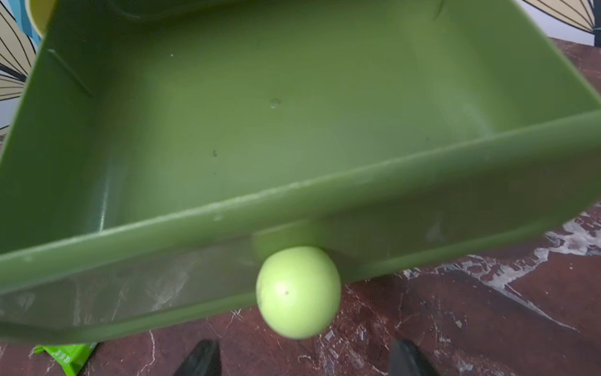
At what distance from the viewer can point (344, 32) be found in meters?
0.17

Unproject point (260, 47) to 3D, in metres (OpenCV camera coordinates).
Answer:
(-0.022, -0.074, 0.178)

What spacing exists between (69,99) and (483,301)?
284 millimetres

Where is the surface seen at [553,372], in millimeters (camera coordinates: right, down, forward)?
(162, 110, 210)

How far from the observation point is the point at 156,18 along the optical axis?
20.5 cm

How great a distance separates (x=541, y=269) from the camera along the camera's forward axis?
0.25 meters

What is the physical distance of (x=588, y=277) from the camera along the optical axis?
238 mm

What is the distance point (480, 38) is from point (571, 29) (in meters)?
0.41

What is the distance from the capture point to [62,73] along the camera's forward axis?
0.14 m

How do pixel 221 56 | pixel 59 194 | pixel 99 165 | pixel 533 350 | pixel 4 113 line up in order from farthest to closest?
pixel 4 113 → pixel 533 350 → pixel 221 56 → pixel 99 165 → pixel 59 194

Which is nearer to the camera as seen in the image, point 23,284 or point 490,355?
point 23,284

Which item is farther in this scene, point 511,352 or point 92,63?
point 511,352

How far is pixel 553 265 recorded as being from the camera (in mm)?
247

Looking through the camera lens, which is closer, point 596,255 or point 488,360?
point 488,360

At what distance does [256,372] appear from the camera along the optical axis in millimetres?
239

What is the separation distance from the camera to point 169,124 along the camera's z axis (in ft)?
0.53

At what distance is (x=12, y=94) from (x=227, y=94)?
1.876 ft

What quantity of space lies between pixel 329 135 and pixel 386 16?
80mm

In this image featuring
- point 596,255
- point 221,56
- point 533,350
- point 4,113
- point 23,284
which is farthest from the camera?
point 4,113

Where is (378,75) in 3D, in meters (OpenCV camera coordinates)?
(0.039, -0.052, 0.156)

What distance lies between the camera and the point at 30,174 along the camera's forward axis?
119 mm

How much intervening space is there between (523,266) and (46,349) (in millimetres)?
386

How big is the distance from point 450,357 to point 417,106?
17.1 centimetres
